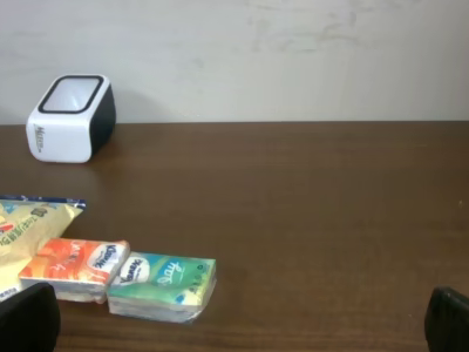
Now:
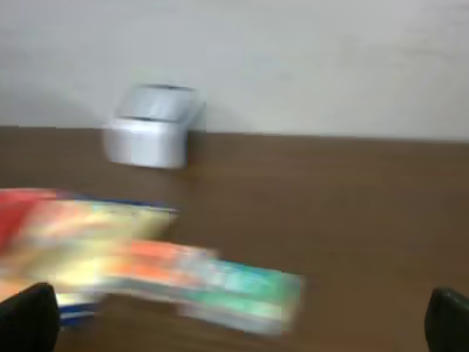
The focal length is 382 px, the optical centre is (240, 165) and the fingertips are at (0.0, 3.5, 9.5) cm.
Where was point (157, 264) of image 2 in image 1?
[72, 262]
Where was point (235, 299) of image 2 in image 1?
[152, 290]
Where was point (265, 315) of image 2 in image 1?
[181, 302]
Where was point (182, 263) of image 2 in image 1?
[97, 258]
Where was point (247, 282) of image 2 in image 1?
[163, 271]
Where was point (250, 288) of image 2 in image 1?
[166, 277]
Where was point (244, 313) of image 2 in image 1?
[161, 304]
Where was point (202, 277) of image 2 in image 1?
[117, 271]
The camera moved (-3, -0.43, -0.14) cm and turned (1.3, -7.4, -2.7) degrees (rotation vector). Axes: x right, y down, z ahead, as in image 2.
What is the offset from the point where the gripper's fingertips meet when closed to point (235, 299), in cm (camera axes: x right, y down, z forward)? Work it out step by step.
Match in image 1: (152, 290)
Lens distortion: small
Without the rotation = (152, 290) rotated by (-1.3, 7.4, 2.7) degrees = (196, 294)
Shift in x = 196 - 235 = -39 px
Pixels from centre = 196 - 240 = -44 px
Depth = (focal length * move right - pixels from centre * move ahead) / shift = (382 * (-3) - (-44) * (-0.14)) / (-39) = (-1146 - 6.16) / (-39) = -1152.16 / (-39) = 29.5 cm
Right of the camera = (x - centre x) * depth / focal length = (235 - 240) * 29.5 / 382 = -0.4 cm
Down from the camera = (y - centre y) * depth / focal length = (299 - 165) * 29.5 / 382 = 10.3 cm
From the fingertips = (right, down, depth) - fingertips = (-0.4, 10.3, 29.5) - (0.0, 3.5, 9.5) = (-0.4, 6.8, 20.0) cm
If I closed now, would that point be between the fingertips? no
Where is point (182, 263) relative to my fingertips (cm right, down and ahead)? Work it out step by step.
Match in image 1: (97, 258)
Lens distortion: small
Without the rotation = (97, 258) rotated by (-1.3, 7.4, 2.7) degrees = (146, 258)
Shift in x = 146 - 182 = -36 px
Pixels from centre = 146 - 240 = -94 px
Depth = (focal length * move right - pixels from centre * move ahead) / shift = (382 * (-3) - (-94) * (-0.14)) / (-36) = (-1146 - 13.16) / (-36) = -1159.16 / (-36) = 32.2 cm
Right of the camera = (x - centre x) * depth / focal length = (182 - 240) * 32.2 / 382 = -4.9 cm
Down from the camera = (y - centre y) * depth / focal length = (263 - 165) * 32.2 / 382 = 8.3 cm
From the fingertips = (right, down, depth) - fingertips = (-4.9, 8.3, 32.2) - (0.0, 3.5, 9.5) = (-4.9, 4.8, 22.7) cm
If I closed now, would that point be between the fingertips? no
